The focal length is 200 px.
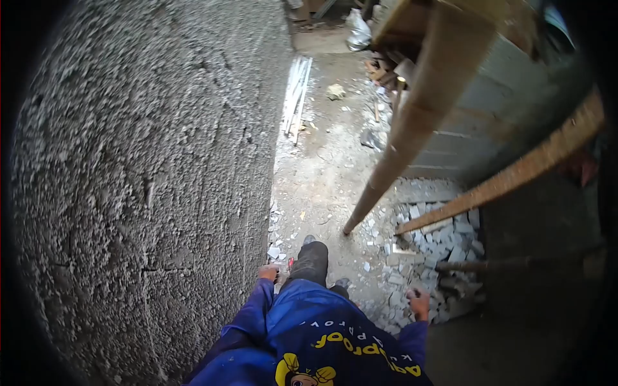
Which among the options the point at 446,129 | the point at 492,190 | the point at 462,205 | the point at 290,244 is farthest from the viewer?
the point at 290,244

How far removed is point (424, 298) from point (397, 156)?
50.3cm

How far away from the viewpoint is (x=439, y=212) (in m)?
0.745

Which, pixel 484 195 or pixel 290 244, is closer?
pixel 484 195

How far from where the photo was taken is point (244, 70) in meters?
0.777

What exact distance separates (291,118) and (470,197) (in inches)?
59.22

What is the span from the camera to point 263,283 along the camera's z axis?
0.545 metres

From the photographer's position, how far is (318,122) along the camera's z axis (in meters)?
1.711

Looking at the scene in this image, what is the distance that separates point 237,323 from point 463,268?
139.7 centimetres

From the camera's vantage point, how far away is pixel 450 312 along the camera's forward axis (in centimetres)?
120.9

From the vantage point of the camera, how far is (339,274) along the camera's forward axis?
137.1 cm

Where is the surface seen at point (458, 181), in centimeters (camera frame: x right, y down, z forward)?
(133.3, -9.4, 145.0)

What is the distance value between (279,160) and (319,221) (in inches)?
22.59

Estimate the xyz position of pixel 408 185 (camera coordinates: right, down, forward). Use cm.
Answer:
(76.4, -4.4, 145.9)

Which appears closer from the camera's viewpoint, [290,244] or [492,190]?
[492,190]

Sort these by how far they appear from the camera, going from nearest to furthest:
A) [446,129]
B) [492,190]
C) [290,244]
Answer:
[492,190] → [446,129] → [290,244]

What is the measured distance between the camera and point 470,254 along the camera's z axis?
4.510 ft

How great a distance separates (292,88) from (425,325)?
80.79 inches

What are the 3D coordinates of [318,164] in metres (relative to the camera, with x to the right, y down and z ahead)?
(0.045, -0.217, 1.577)

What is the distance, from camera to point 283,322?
0.341m

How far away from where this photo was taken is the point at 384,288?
1328mm

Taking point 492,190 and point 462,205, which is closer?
point 492,190

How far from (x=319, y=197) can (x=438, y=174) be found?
3.251 ft
